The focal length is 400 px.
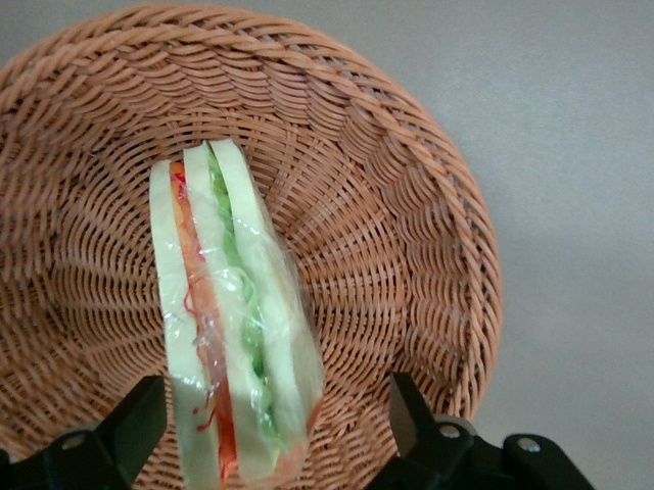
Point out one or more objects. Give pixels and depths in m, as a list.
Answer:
- basket [408,204]: 0.207 m

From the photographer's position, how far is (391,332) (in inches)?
9.49

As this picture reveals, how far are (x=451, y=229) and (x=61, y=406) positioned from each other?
0.253 metres

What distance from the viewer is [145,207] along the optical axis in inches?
8.74

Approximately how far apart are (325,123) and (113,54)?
0.098 metres

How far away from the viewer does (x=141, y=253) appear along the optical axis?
230mm

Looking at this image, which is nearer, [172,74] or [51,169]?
[172,74]

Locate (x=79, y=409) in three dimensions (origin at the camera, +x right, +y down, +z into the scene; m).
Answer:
(-0.158, 0.101, 0.248)

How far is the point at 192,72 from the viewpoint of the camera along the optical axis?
0.186 meters

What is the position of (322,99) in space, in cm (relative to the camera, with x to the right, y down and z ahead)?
(-0.3, -7.0, 18.5)

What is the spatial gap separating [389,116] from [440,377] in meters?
0.139

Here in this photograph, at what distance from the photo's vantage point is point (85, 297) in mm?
241

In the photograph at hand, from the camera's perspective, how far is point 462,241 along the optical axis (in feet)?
0.595

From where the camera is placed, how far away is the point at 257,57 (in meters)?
0.173

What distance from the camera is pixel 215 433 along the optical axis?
136 millimetres

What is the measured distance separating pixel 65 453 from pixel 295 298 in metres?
0.094

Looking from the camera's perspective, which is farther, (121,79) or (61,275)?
(61,275)

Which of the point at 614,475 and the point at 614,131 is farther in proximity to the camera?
the point at 614,475
